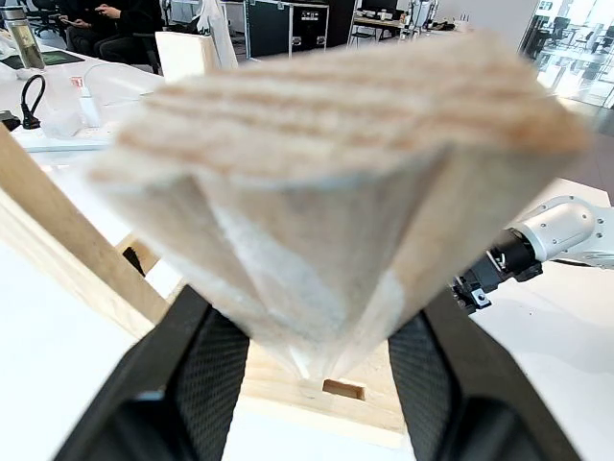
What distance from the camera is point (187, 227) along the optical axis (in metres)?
0.049

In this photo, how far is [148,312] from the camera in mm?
133

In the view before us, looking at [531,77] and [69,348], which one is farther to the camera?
[69,348]

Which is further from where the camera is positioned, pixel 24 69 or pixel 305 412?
pixel 24 69

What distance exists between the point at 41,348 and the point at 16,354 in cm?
2.1

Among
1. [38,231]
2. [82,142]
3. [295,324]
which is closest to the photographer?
[295,324]

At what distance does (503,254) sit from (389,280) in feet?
0.887

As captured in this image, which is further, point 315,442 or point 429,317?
point 315,442

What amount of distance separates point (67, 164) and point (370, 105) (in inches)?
27.40

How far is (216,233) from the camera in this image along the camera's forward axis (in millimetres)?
50

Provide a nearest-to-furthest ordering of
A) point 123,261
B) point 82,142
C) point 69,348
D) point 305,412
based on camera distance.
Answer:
point 123,261
point 305,412
point 69,348
point 82,142

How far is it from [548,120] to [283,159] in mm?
38

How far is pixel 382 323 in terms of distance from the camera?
68 millimetres

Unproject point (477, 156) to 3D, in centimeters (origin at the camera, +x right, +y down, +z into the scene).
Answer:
(2.3, -1.3, 4.1)

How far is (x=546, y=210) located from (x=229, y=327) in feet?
1.082

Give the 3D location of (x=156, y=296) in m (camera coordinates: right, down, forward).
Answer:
(-0.075, 0.021, 0.139)

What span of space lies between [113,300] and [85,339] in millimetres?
227

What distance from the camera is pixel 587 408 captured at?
0.268 metres

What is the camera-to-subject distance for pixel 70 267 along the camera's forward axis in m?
0.103

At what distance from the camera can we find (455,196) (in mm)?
44

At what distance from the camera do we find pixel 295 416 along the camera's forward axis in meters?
0.230

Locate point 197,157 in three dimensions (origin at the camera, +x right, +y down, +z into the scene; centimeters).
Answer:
(-1.8, -1.5, 4.5)

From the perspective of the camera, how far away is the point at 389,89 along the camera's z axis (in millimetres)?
48
